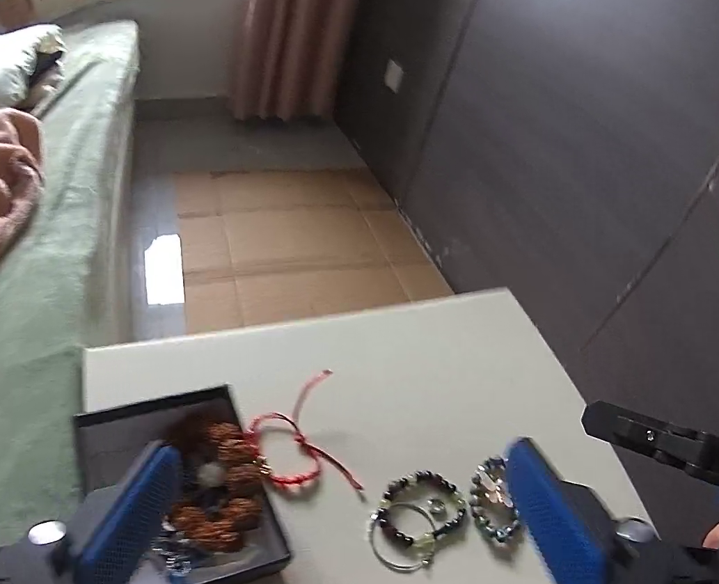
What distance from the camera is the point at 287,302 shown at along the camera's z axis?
3.328 feet

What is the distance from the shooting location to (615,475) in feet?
1.105

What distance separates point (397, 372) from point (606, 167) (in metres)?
0.624

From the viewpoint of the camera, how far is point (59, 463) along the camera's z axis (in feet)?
0.783

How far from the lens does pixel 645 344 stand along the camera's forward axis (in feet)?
2.115

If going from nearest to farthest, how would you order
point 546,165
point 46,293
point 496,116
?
point 46,293 → point 546,165 → point 496,116

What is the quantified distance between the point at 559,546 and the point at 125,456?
27.5 centimetres

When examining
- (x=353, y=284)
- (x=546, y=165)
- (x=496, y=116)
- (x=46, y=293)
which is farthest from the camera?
(x=353, y=284)

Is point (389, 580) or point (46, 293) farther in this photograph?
point (46, 293)

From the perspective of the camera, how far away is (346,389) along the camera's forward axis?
13.72 inches

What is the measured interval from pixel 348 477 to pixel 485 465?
117 millimetres

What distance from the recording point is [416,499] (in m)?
0.293

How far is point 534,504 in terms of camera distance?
87mm

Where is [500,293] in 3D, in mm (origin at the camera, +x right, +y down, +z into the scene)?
(166, 0, 484)

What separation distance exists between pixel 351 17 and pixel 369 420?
1.617 meters

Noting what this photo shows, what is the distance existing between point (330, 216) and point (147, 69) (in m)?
0.980

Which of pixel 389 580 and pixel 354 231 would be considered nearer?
pixel 389 580

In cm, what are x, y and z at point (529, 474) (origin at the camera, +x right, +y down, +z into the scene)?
(4.3, 4.4, 9.3)

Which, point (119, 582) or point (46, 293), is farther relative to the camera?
point (46, 293)

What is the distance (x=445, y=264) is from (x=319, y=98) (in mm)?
944

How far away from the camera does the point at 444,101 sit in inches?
43.86

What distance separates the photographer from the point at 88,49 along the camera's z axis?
0.849 m

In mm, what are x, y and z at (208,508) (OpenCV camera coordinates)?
(-90, 128, 220)
